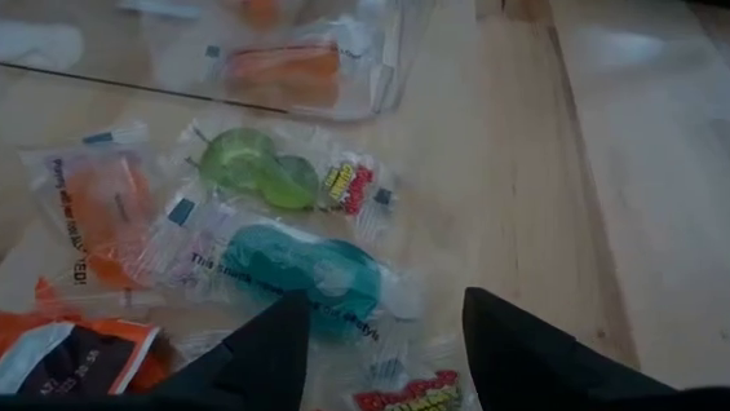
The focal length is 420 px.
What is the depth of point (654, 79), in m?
0.21
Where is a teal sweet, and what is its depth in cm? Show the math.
Pixel: (277, 264)
Opposite edges: (231, 240), (373, 308)
Size in pixels = √((373 - 231)² + (308 - 240)²) = 157 px
Real size ≈ 4.4 cm
Depth = focal length · real size / size in pixels = 420 · 4.4 / 157 = 11.8 cm
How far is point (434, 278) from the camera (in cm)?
12.9
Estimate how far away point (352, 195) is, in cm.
14.1
